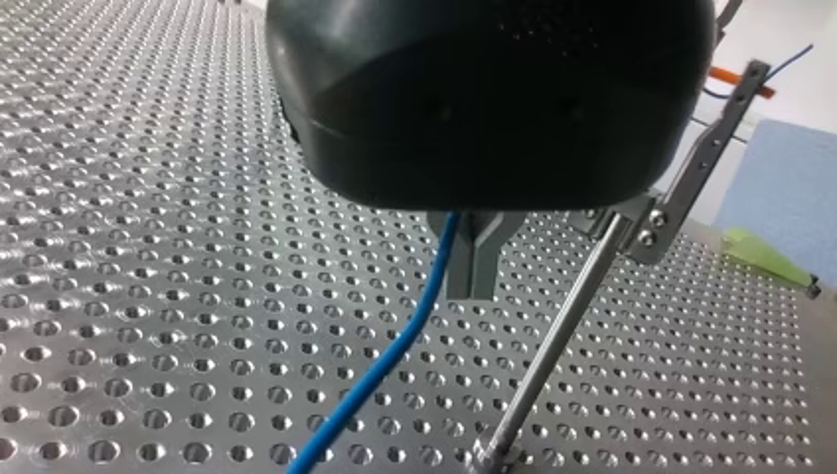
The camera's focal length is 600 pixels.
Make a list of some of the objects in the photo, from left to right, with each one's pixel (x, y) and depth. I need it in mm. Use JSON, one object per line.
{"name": "metal rod", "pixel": [605, 251], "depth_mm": 194}
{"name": "green object", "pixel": [741, 243], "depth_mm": 559}
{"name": "light blue panel", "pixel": [784, 186], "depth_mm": 787}

